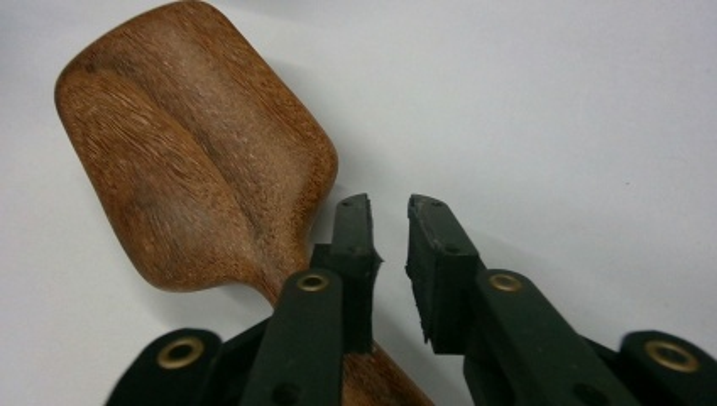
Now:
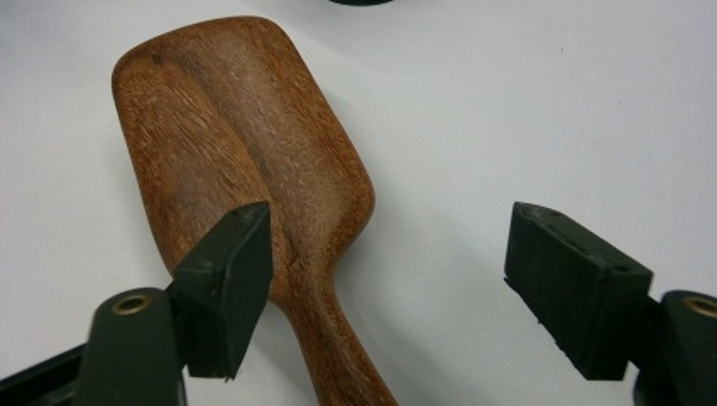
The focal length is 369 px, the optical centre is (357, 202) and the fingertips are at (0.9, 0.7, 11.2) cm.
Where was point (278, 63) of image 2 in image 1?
[211, 41]
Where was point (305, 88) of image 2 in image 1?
[244, 60]
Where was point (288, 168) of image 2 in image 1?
[236, 145]
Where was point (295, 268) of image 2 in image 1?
[260, 244]
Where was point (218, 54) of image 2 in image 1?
[149, 47]
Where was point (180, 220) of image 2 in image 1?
[140, 223]
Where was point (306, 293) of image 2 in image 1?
[276, 267]
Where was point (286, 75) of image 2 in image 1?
[222, 51]
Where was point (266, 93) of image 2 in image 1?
[203, 75]
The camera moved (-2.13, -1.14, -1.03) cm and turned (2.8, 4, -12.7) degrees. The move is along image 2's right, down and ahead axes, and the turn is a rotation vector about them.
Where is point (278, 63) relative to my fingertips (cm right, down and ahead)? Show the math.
Match in image 1: (211, 41)
Lens distortion: small
With the camera's turn undone = (211, 41) rotated by (-2.8, -4, 12.7) degrees = (222, 27)
Parallax in x = 222 - 278 = -56 px
Pixels from centre = 222 - 357 = -135 px
Depth = (focal length * move right - pixels from centre * move ahead) / parallax = (369 * (-2.13) - (-135) * (-1.03)) / (-56) = (-785.97 - 139.05) / (-56) = -925.02 / (-56) = 16.5 cm
Right of the camera = (x - centre x) * depth / focal length = (278 - 357) * 16.5 / 369 = -3.5 cm
Down from the camera = (y - centre y) * depth / focal length = (63 - 202) * 16.5 / 369 = -6.2 cm
From the fingertips = (right, down, depth) - fingertips = (-3.5, -6.2, 16.5) - (0.9, 0.7, 11.2) = (-4.4, -6.9, 5.3) cm
Is that point where the fingertips would close? no
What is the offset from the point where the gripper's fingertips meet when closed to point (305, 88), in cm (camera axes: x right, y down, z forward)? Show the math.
Match in image 1: (244, 60)
Lens distortion: small
With the camera's turn undone = (244, 60) rotated by (-2.8, -4, 12.7) degrees = (250, 53)
Parallax in x = 250 - 305 = -55 px
Pixels from centre = 250 - 357 = -107 px
Depth = (focal length * move right - pixels from centre * move ahead) / parallax = (369 * (-2.13) - (-107) * (-1.03)) / (-55) = (-785.97 - 110.21) / (-55) = -896.18 / (-55) = 16.3 cm
Right of the camera = (x - centre x) * depth / focal length = (305 - 357) * 16.3 / 369 = -2.3 cm
Down from the camera = (y - centre y) * depth / focal length = (88 - 202) * 16.3 / 369 = -5.0 cm
From the fingertips = (right, down, depth) - fingertips = (-2.3, -5.0, 16.3) - (0.9, 0.7, 11.2) = (-3.2, -5.7, 5.1) cm
Is that point where the fingertips would close? no
